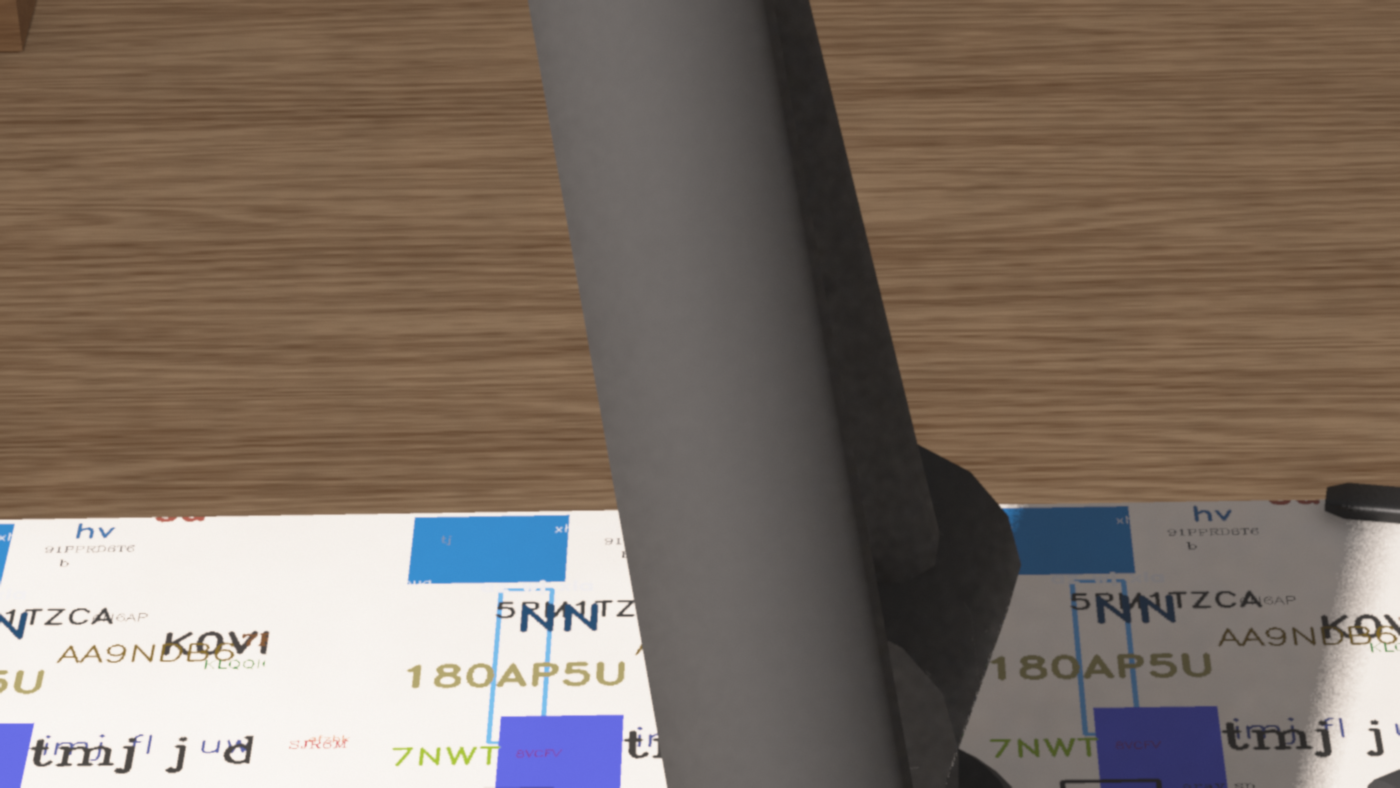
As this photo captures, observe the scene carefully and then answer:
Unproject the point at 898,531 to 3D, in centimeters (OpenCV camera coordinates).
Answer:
(4.8, 3.3, 110.0)

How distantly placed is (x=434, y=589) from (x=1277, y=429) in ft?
5.594

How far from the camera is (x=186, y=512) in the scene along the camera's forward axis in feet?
9.590

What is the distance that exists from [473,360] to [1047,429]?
39.2 cm

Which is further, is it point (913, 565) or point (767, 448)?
point (913, 565)

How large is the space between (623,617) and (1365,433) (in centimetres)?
171.2

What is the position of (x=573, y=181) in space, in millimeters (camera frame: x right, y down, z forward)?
(-27, -45, 972)

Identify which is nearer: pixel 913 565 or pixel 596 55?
pixel 596 55

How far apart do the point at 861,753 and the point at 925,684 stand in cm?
13.4

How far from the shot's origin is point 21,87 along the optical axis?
3.374m

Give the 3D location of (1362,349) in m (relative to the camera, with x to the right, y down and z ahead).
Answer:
(0.442, -0.030, 3.037)

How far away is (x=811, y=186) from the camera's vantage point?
1.050 meters

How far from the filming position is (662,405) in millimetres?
959

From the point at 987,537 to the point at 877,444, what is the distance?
0.064 m

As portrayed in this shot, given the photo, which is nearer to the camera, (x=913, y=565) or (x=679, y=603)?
(x=679, y=603)

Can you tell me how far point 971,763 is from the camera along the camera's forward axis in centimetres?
119.2

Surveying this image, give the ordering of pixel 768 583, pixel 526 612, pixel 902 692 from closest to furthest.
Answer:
pixel 768 583 → pixel 902 692 → pixel 526 612

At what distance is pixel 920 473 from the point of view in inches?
43.69

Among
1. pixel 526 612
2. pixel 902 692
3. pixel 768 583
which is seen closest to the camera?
pixel 768 583

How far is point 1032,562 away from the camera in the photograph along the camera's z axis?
1322 millimetres

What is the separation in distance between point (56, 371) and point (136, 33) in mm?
454

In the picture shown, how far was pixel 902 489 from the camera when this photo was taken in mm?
1098

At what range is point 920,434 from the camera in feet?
9.747
